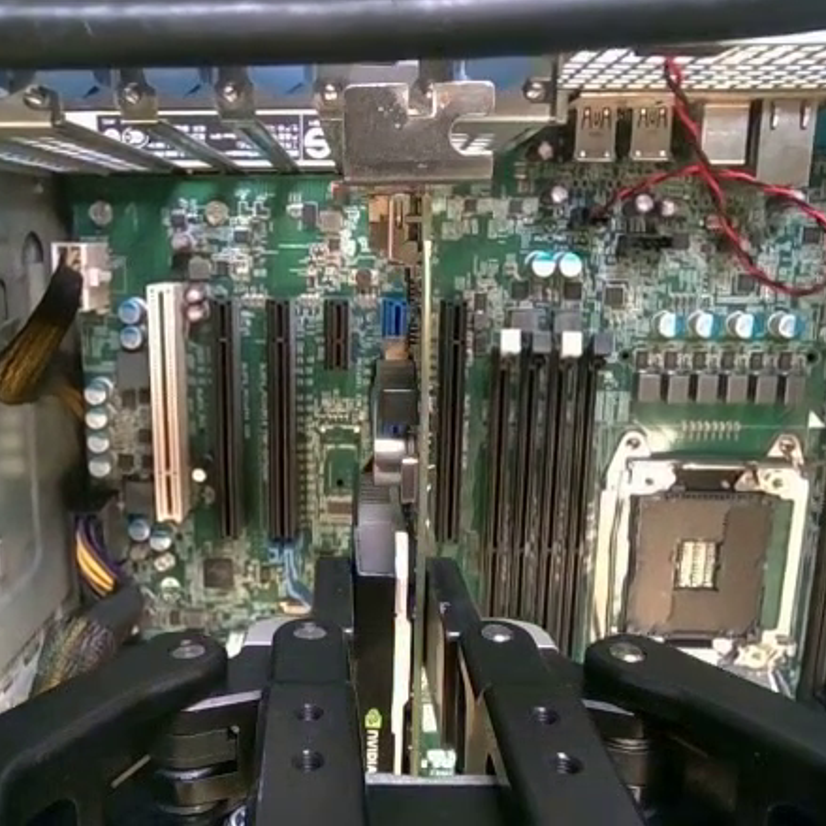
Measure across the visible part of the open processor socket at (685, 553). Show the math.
Actual span ≈ 7.7 cm
Edges: (598, 547), (800, 562)
Apparent span = √((800 - 598)² + (562 - 547)²) = 203 px
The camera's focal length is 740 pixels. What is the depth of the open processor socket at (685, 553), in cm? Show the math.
Depth = focal length · actual span / apparent span = 740 · 7.7 / 203 = 28.1 cm
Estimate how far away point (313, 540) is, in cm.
28.2
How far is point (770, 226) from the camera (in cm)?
25.5
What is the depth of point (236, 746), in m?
0.099
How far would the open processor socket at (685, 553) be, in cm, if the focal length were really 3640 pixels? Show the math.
Depth = focal length · actual span / apparent span = 3640 · 7.7 / 203 = 138.1 cm
